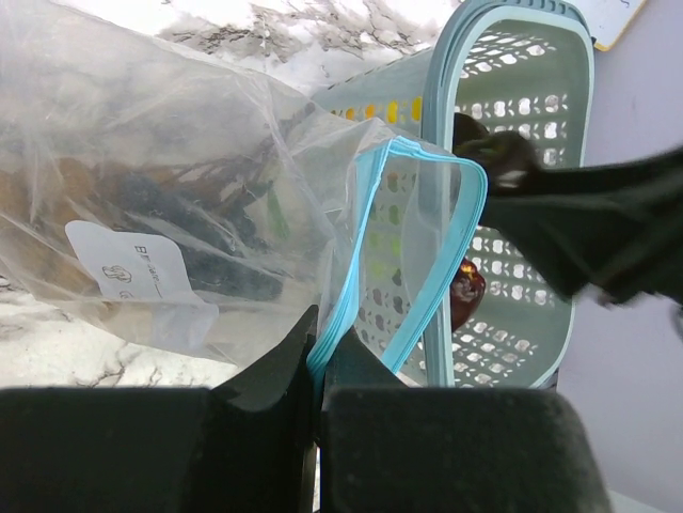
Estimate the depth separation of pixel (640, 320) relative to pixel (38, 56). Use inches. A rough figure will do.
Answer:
Pixel (640, 320) is farther by 18 inches.
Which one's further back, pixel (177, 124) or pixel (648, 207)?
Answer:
Probably pixel (177, 124).
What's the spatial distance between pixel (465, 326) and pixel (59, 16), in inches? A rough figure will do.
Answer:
Just about 16 inches.
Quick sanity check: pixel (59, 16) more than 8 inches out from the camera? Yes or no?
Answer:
Yes.
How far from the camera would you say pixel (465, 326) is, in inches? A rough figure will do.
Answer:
Its depth is about 17 inches.
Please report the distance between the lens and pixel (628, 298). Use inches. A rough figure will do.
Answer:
Somewhere near 9 inches.
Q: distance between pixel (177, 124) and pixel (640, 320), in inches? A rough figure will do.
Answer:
About 30 inches.
